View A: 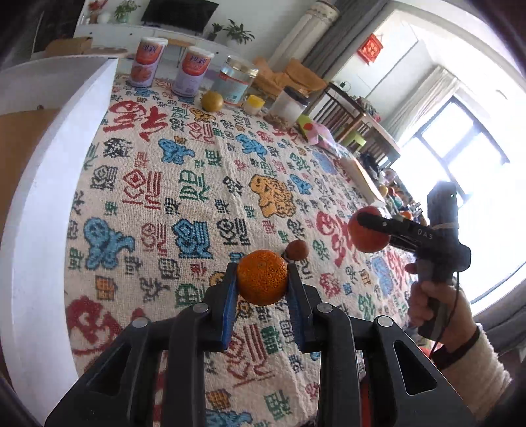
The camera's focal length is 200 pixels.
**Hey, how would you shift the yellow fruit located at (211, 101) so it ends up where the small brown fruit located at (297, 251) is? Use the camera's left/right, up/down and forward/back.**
Right 6.2 in, down 11.9 in, back 4.5 in.

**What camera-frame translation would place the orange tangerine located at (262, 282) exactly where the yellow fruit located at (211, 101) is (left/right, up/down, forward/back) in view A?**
Left 4.3 in, up 11.5 in, forward 11.0 in.

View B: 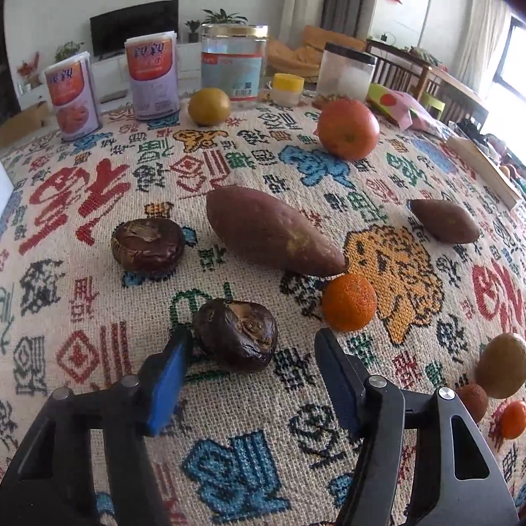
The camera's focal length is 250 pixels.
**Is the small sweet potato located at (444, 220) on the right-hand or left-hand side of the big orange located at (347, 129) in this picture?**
Right.

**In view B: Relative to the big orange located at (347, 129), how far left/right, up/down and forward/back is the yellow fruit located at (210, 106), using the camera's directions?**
Left 5.6 in, up 1.8 in, forward 1.2 in.

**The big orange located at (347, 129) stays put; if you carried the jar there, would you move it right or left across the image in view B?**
Right.

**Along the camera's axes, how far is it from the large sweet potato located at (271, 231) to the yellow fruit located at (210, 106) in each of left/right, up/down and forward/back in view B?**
Left 2.3 in, up 6.4 in, forward 4.0 in.

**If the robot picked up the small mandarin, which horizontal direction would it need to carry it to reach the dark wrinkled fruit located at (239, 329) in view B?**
Left.

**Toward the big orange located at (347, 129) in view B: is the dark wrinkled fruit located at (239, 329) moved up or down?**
Up.

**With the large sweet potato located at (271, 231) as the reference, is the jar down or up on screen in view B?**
Up.

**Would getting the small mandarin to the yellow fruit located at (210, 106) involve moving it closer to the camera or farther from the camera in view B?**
Farther.

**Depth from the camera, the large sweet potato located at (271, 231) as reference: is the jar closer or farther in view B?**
Farther.

